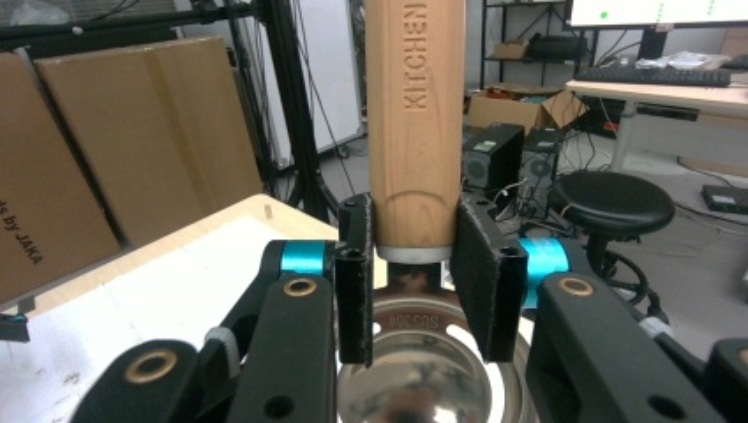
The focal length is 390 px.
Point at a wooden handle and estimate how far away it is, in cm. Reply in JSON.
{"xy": [413, 27], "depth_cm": 9.0}
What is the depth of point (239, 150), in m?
2.070
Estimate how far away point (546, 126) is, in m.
2.355
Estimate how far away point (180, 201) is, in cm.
190.8
